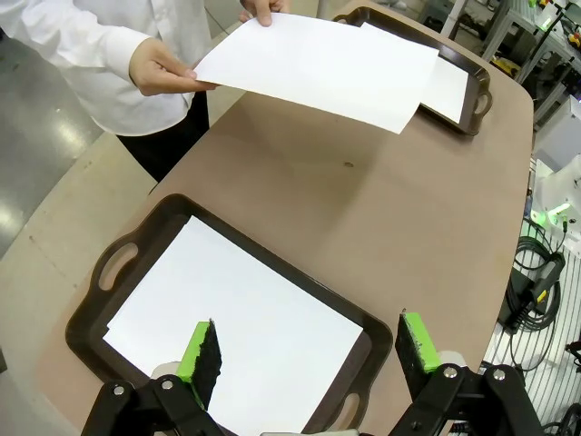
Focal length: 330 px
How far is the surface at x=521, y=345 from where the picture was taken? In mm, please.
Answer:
577
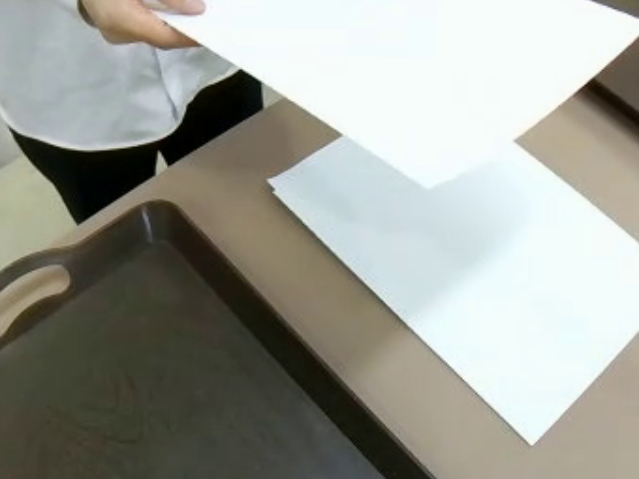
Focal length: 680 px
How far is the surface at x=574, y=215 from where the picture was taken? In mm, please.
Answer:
581
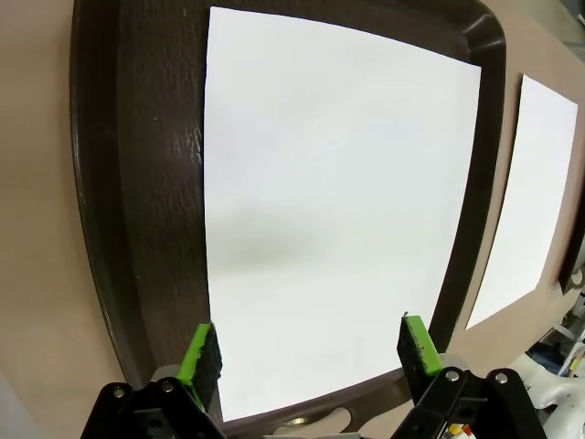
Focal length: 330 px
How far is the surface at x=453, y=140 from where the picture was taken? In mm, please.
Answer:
236
